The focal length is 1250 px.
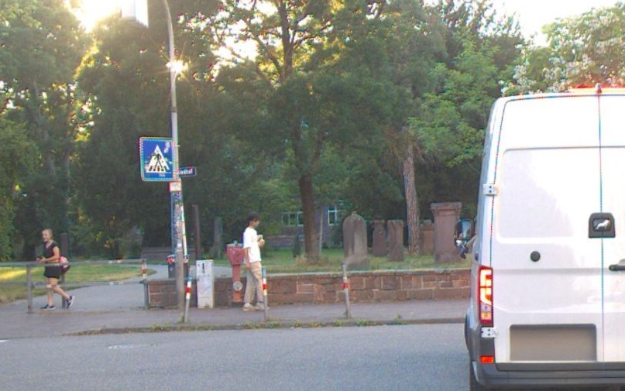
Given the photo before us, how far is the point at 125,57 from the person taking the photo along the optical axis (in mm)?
44733

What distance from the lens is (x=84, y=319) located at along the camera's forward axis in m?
25.8

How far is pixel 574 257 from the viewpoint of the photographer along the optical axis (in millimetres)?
9241

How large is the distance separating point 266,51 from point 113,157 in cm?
2351

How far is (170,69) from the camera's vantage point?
2000 inches

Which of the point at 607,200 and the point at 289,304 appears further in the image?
the point at 289,304

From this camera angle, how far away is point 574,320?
9.22 metres

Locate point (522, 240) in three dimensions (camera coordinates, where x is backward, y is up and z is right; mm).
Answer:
(-9352, -323, 1582)

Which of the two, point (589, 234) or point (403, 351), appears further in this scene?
point (403, 351)

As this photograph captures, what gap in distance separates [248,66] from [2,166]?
8.63m

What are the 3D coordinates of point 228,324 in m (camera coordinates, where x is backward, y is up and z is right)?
(-23.07, -2.24, -1.51)

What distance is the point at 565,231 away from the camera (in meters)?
9.28

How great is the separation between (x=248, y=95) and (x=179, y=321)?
19465mm

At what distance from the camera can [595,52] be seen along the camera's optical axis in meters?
23.6

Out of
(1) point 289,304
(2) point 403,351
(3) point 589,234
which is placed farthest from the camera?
(1) point 289,304

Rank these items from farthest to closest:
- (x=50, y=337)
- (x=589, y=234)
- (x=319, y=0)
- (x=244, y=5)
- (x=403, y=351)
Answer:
(x=244, y=5)
(x=319, y=0)
(x=50, y=337)
(x=403, y=351)
(x=589, y=234)

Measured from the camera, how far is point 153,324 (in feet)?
77.8

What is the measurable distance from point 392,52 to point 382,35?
4.84 m

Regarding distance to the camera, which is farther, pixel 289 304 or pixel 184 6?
pixel 184 6

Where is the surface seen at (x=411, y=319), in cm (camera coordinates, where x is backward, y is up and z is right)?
(-2246, -213, 177)

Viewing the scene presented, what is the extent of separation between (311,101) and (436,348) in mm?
24798

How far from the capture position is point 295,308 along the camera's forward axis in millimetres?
25274

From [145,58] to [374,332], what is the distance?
23871 millimetres
